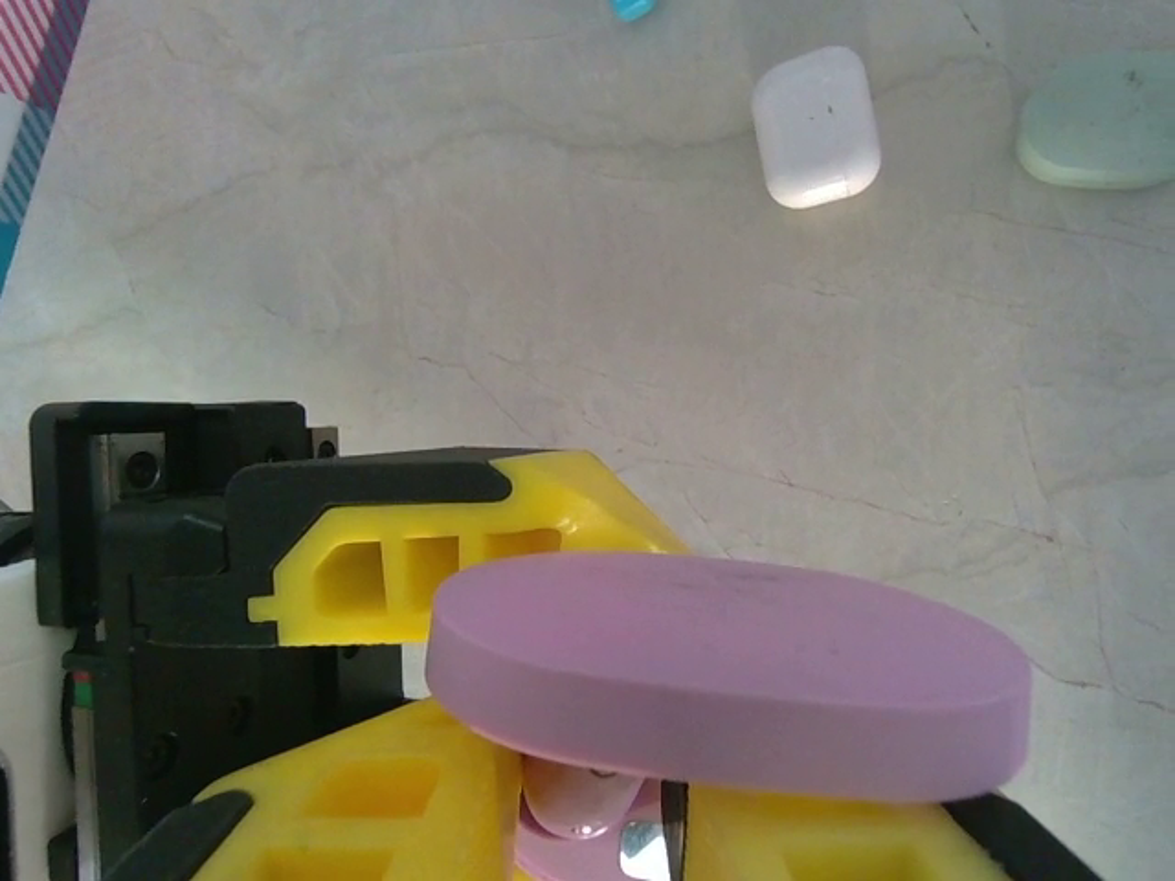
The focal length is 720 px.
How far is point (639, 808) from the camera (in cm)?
9.4
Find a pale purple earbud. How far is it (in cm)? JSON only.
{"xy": [588, 808], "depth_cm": 8.9}
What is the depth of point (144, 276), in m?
0.45
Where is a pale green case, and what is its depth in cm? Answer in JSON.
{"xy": [1102, 120], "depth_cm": 24.0}
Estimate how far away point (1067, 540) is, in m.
0.27
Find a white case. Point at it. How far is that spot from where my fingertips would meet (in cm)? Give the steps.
Where the fingertips would meet: pixel (590, 715), depth ≈ 9.3 cm
White case: pixel (817, 125), depth ≈ 27.9 cm
Ahead = object depth - fingertip depth = 27.9 - 9.3 = 18.6 cm
Right of the fingertips ≈ 9.2 cm
Down from the fingertips ≈ -15.9 cm
Distance = √(ahead² + right² + down²) = √(18.6² + 9.2² + (-15.9)²) = 26.1 cm
